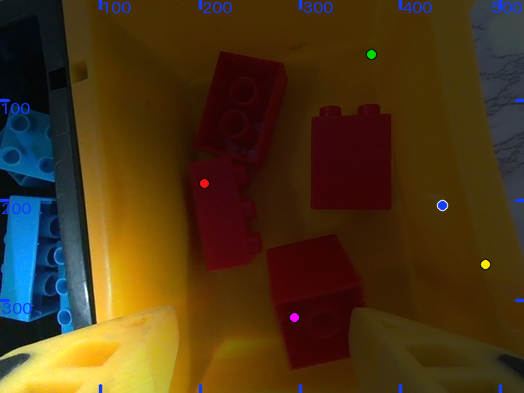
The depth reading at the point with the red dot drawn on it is 14.2 cm.
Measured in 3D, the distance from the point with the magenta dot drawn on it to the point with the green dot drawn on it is 12.9 cm.
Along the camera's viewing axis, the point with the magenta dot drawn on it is 11.6 cm out.
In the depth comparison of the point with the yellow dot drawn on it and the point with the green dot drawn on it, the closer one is the point with the yellow dot drawn on it.
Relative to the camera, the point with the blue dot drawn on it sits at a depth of 9.9 cm.
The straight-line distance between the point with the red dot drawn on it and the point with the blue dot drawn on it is 9.2 cm.
